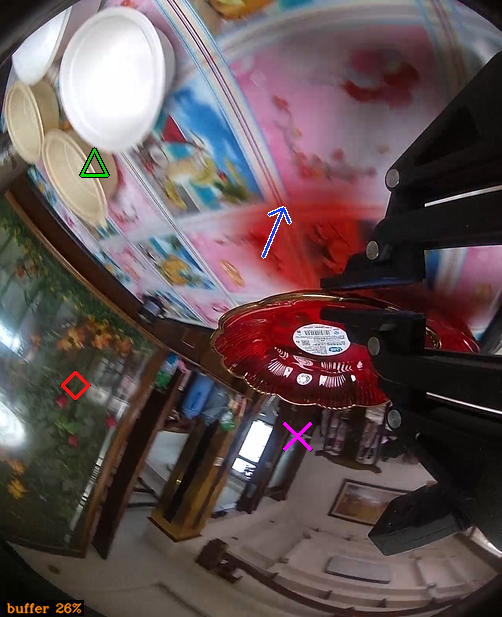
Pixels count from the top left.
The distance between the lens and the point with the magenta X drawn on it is 386.1cm.
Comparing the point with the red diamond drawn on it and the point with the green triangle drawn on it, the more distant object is the point with the red diamond drawn on it.
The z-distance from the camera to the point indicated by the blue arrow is 19.5cm.
